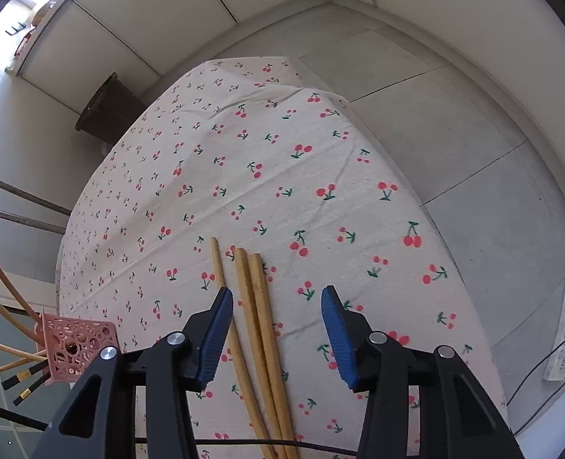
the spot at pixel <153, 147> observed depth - 10 inches
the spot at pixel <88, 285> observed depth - 10 inches
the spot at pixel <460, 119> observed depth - 15 inches
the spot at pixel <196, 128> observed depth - 9 inches
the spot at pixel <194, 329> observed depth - 3 inches
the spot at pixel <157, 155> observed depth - 10 inches
